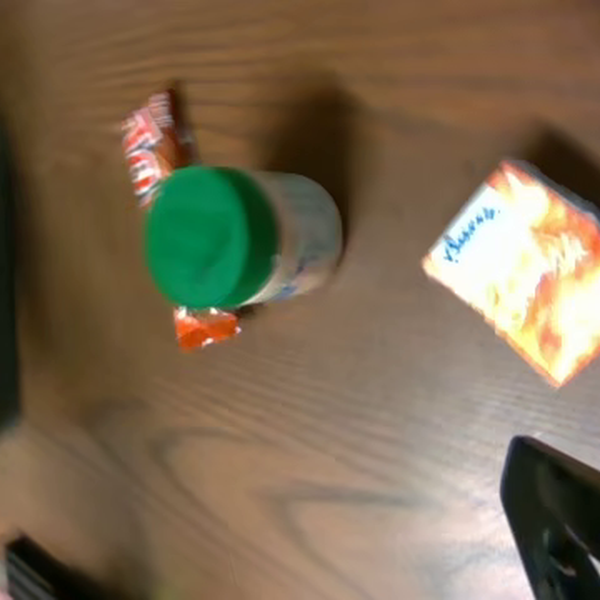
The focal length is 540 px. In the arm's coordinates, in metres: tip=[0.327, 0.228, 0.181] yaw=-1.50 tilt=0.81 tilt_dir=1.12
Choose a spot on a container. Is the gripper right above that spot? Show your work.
Container: pixel (245, 230)
Going straight down, the gripper lands at: (517, 359)
Gap right in the image ~ -0.085 m
Gap up in the image ~ 0.055 m
Image right, in the arm's axes = (cos(yaw), sin(yaw)) = (cos(-1.50), sin(-1.50)) = (0.071, -0.997)
Image up, in the arm's axes = (-sin(yaw), cos(yaw)) = (0.997, 0.071)
Move = gap right * image right + gap up * image up = -0.085 * (0.071, -0.997) + 0.055 * (0.997, 0.071) = (0.049, 0.089) m
Target = tip + move = (0.327, 0.228) + (0.049, 0.089) = (0.376, 0.317) m
Length of the move = sqrt(0.049**2 + 0.089**2) = 0.102 m
Lined up (within 0.02 m)? 0.102 >= 0.02, so no
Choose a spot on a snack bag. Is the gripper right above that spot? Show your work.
Snack bag: pixel (540, 265)
Going straight down, the gripper lands at: (517, 359)
Gap right in the image ~ 0.015 m
Gap up in the image ~ 0.041 m
Image right, in the arm's axes = (cos(yaw), sin(yaw)) = (cos(-1.50), sin(-1.50)) = (0.071, -0.997)
Image up, in the arm's axes = (-sin(yaw), cos(yaw)) = (0.997, 0.071)
Move = gap right * image right + gap up * image up = 0.015 * (0.071, -0.997) + 0.041 * (0.997, 0.071) = (0.042, -0.012) m
Target = tip + move = (0.327, 0.228) + (0.042, -0.012) = (0.369, 0.216) m
Length of the move = sqrt(0.042**2 + (-0.012)**2) = 0.044 m
Lined up (within 0.02 m)? 0.044 >= 0.02, so no
